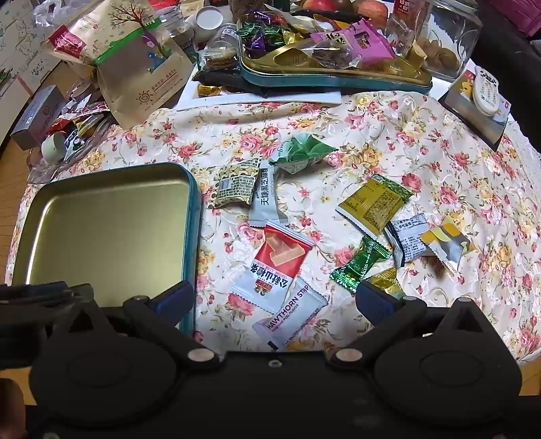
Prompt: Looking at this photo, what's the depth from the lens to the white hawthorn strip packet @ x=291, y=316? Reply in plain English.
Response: Somewhere near 20.4 centimeters.

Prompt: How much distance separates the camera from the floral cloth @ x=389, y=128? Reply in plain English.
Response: It's roughly 28.4 centimeters from the lens.

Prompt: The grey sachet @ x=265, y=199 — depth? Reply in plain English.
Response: I'd estimate 23.7 centimeters.

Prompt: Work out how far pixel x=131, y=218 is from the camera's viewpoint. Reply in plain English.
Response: Approximately 26.2 centimeters.

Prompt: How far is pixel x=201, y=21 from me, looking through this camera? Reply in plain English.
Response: That's 32.3 centimeters.

